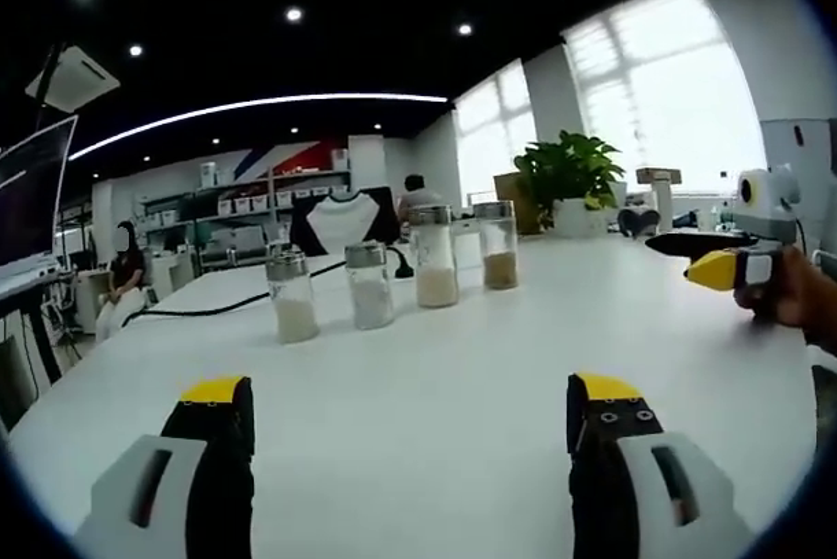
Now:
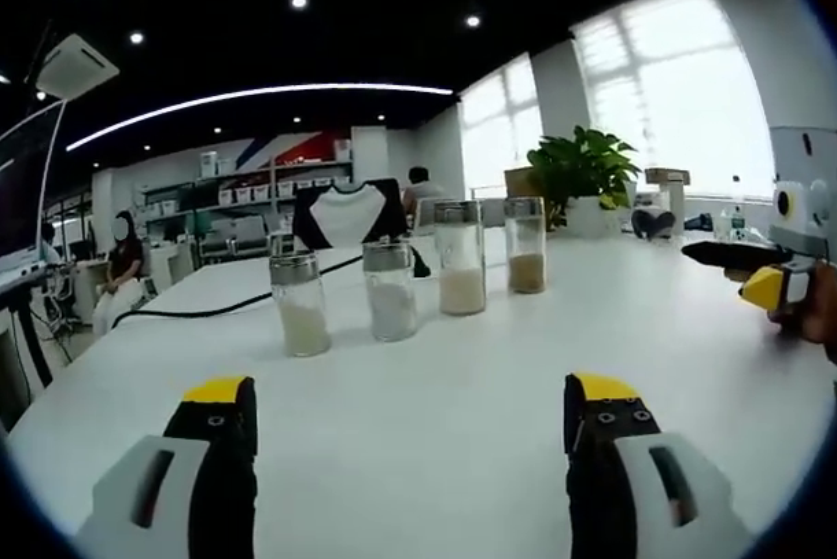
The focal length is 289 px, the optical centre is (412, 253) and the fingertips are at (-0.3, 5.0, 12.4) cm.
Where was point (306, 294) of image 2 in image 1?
[297, 289]
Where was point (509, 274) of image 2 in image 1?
[485, 271]
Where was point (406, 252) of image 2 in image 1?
[382, 251]
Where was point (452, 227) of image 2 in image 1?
[426, 229]
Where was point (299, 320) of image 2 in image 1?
[292, 313]
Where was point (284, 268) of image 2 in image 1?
[278, 266]
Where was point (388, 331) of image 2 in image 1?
[368, 321]
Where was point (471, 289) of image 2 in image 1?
[444, 284]
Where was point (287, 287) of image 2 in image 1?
[281, 283]
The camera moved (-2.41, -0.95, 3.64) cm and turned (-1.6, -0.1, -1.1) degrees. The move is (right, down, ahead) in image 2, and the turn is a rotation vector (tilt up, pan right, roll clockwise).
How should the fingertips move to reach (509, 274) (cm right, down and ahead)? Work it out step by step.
Same point in image 1: (485, 271)
Lens distortion: too large to triangulate
Estimated depth ≈ 35.9 cm
Right of the camera ≈ 12.6 cm
Down from the camera ≈ 2.7 cm
From the fingertips = (right, down, depth) − fingertips = (12.6, 2.7, 35.9) − (-0.3, 5.0, 12.4) = (12.9, -2.3, 23.5) cm
Would the fingertips close on that exact spot? no
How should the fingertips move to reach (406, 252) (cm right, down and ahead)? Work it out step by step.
Same point in image 1: (382, 251)
Lens distortion: small
Corrected for the turn = (382, 251) rotated by (1.6, 0.1, 1.1) degrees = (383, 242)
Disparity in x = 383 − 406 = -23 px
Pixels from centre = 383 − 412 = -29 px
Depth = (focal length × move right − pixels from centre × move ahead) / disparity = (289 × (-2.41) − (-29) × 3.64) / (-23) = (-696.49 − (-105.56)) / (-23) = -590.93 / (-23) = 25.7 cm
Right of the camera = (x − centre x) × depth / focal length = (406 − 412) × 25.7 / 289 = -0.5 cm
Down from the camera = (y − centre y) × depth / focal length = (252 − 253) × 25.7 / 289 = -0.1 cm
From the fingertips = (right, down, depth) − fingertips = (-0.5, -0.1, 25.7) − (-0.3, 5.0, 12.4) = (-0.2, -5.1, 13.3) cm
Would the fingertips close on that exact spot? no
